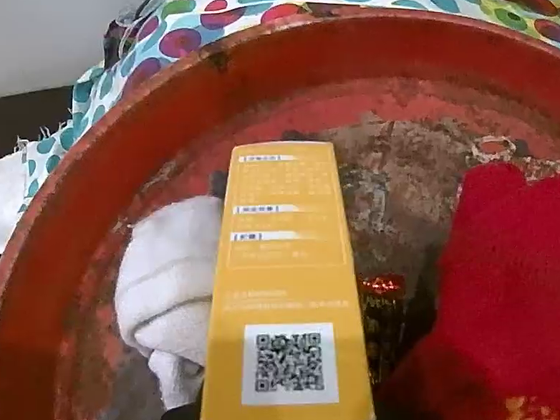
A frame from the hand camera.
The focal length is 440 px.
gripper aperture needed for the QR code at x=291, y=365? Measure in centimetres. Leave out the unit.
1.3
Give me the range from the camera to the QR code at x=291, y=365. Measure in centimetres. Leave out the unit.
8.1
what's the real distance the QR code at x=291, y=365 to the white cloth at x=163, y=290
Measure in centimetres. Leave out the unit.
5.9
